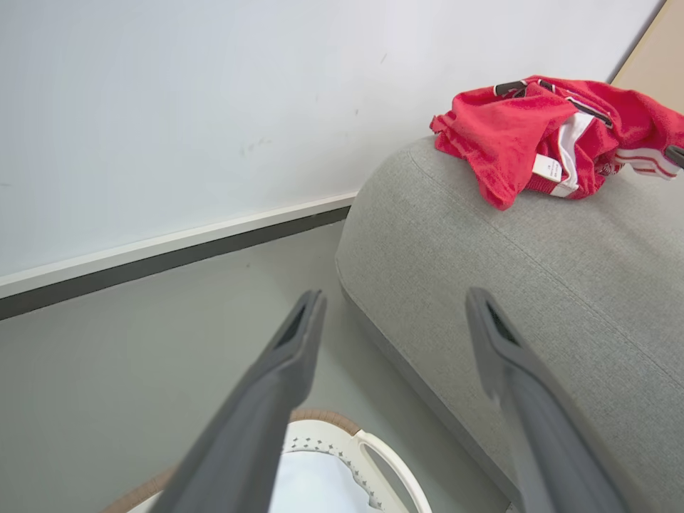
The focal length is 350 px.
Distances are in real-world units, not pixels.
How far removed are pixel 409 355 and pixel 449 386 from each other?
0.220 ft

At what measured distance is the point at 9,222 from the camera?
44.4 cm

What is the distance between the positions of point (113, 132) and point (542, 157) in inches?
19.47

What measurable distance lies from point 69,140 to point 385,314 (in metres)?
0.424

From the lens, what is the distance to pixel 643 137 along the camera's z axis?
33.8 cm

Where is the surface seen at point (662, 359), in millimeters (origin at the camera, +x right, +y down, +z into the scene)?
(282, 91, 267)

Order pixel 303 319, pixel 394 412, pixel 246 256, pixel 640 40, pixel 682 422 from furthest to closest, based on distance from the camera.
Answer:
pixel 640 40 → pixel 246 256 → pixel 394 412 → pixel 682 422 → pixel 303 319

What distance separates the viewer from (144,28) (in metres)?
0.397

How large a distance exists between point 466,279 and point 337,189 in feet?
1.504

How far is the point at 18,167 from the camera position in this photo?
0.416 meters

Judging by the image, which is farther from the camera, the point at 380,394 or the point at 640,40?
the point at 640,40

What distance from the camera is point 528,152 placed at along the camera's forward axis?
343 millimetres

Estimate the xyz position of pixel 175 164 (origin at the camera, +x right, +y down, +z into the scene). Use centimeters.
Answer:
(-23.1, -12.8, 52.1)

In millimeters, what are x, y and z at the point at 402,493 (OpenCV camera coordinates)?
(59, 237, 332)

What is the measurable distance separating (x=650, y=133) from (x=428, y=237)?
26.2 cm

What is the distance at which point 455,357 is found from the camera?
0.395 metres

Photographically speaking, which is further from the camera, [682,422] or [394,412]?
[394,412]

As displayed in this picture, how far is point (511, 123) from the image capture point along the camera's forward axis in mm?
359

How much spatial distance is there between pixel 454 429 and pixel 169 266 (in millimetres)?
522

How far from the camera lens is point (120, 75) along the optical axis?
414 mm

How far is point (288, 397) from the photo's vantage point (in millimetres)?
83

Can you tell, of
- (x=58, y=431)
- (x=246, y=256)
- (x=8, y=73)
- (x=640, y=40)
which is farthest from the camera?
(x=640, y=40)

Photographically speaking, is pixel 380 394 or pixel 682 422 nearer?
pixel 682 422
